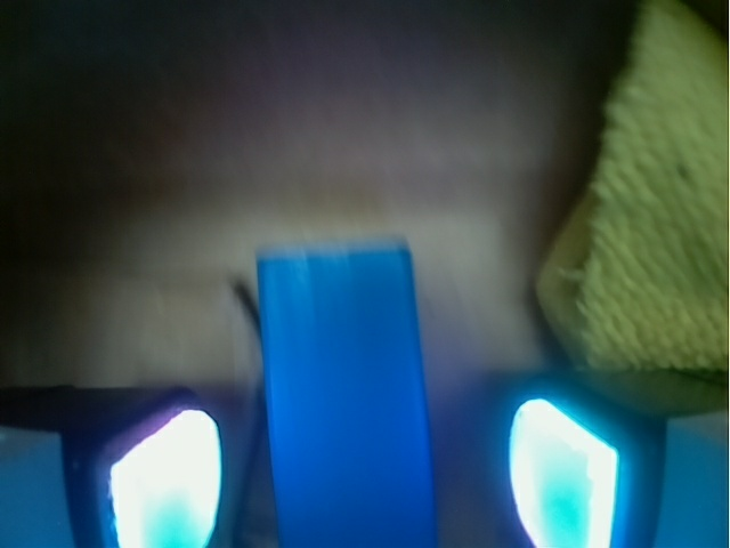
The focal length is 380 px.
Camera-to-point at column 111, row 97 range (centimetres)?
About 10.6 centimetres.

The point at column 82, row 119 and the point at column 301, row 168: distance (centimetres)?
About 6.9 centimetres.

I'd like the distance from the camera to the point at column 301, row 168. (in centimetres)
About 10.2 centimetres.

